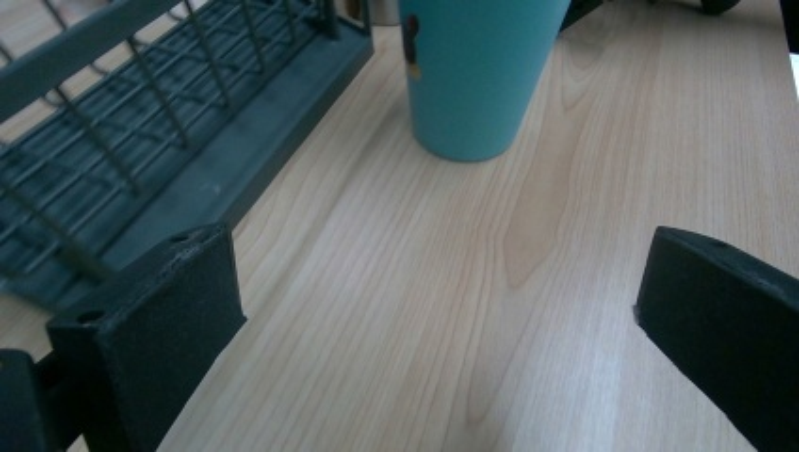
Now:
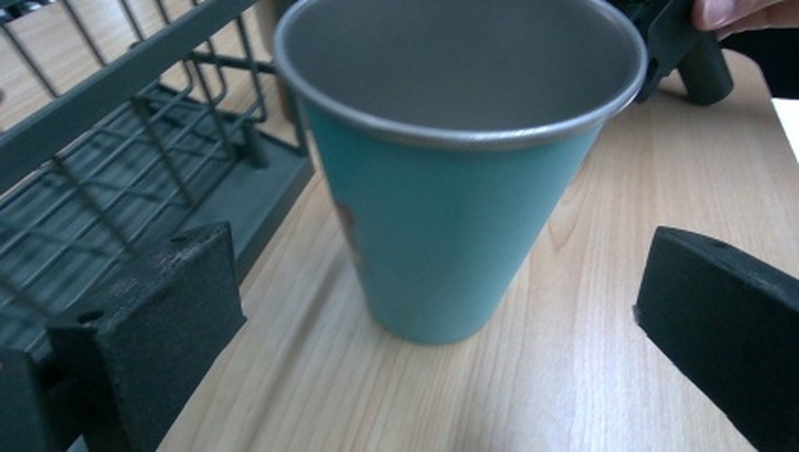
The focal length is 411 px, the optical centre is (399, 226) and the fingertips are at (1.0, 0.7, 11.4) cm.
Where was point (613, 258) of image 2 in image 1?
[611, 118]
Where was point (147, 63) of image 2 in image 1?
out of view
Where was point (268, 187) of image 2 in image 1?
[340, 55]
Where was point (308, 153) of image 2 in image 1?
[370, 34]
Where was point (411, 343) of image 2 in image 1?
[447, 160]
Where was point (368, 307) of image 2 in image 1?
[416, 137]
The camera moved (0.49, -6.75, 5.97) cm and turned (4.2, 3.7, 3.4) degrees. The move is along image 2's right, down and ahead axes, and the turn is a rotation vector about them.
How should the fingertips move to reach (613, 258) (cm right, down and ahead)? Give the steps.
In image 1: (611, 118)
Lens distortion: small
With the camera's turn undone = (611, 118) rotated by (-4.2, -3.7, -3.4) degrees = (570, 141)
Parallax in y = 141 - 258 = -117 px
Pixels from centre = 141 - 226 = -85 px
Depth = (focal length × move down - pixels from centre × move ahead) / parallax = (411 × (-6.75) - (-85) × 5.97) / (-117) = (-2774.25 - (-507.45)) / (-117) = -2266.8 / (-117) = 19.4 cm
Right of the camera = (x - centre x) × depth / focal length = (613 - 399) × 19.4 / 411 = 10.1 cm
Down from the camera = (y - centre y) × depth / focal length = (258 - 226) × 19.4 / 411 = 1.5 cm
From the fingertips = (right, down, depth) - fingertips = (10.1, 1.5, 19.4) - (1.0, 0.7, 11.4) = (9.1, 0.8, 8.0) cm
Between the fingers? no
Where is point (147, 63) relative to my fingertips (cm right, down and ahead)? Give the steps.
In image 1: out of view, so can't triangulate
Depth by eye ≈ 11.2 cm
Right of the camera = (x - centre x) × depth / focal length = (147 - 399) × 11.2 / 411 = -6.9 cm
Down from the camera = (y - centre y) × depth / focal length = (63 - 226) × 11.2 / 411 = -4.4 cm
From the fingertips = (right, down, depth) - fingertips = (-6.9, -4.4, 11.2) - (1.0, 0.7, 11.4) = (-7.9, -5.1, -0.2) cm
Between the fingers? no
